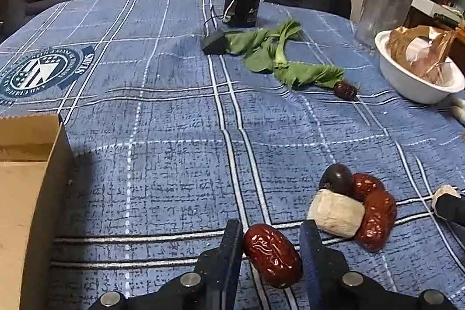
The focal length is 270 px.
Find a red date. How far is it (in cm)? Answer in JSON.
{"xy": [272, 260], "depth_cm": 11.6}
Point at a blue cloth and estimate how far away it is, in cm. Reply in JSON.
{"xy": [168, 143], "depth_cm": 18.8}
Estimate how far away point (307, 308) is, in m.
0.128
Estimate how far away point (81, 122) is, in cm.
18.4
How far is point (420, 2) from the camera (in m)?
0.790
